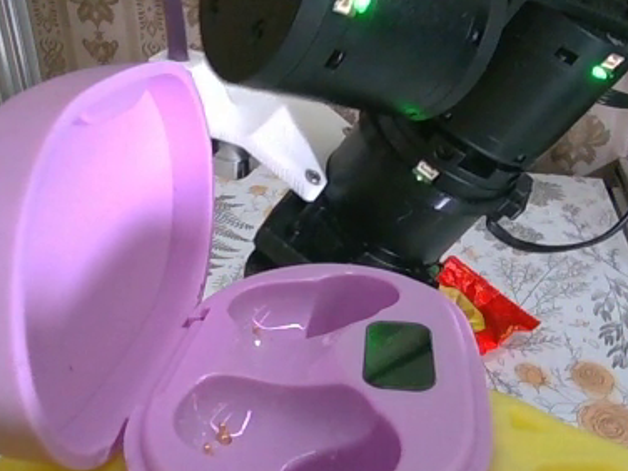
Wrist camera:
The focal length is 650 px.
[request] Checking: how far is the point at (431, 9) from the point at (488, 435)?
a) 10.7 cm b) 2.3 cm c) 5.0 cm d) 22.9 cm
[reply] a
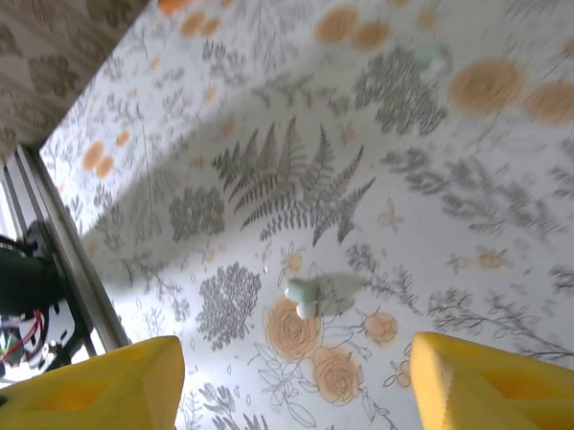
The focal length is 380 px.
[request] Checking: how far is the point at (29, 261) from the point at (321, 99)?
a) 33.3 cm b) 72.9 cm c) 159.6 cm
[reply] a
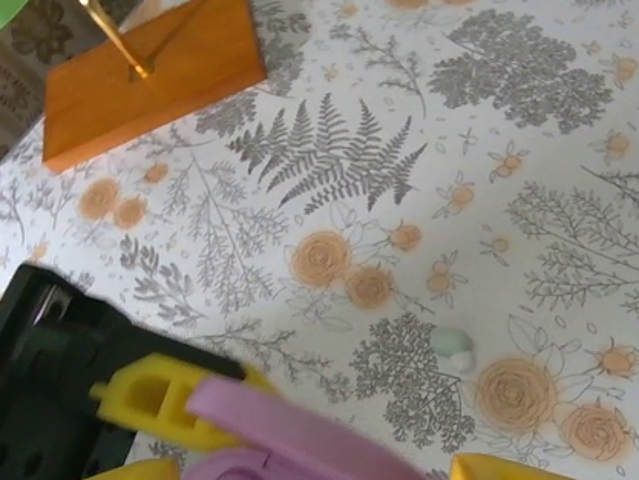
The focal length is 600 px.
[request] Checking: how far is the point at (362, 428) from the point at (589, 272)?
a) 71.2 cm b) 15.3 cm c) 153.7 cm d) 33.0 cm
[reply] b
